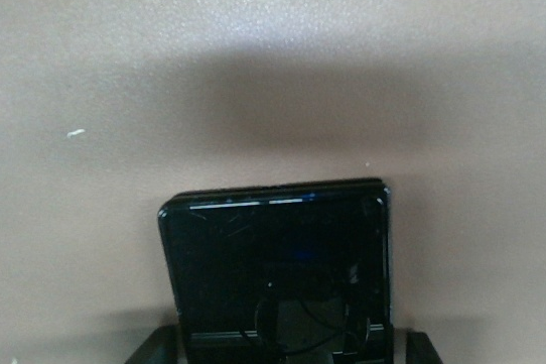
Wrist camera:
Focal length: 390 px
Q1. In this image, is the slim black phone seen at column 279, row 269 less than 1 inch from the tips of the fingers?
[a] Yes [b] No
A1. b

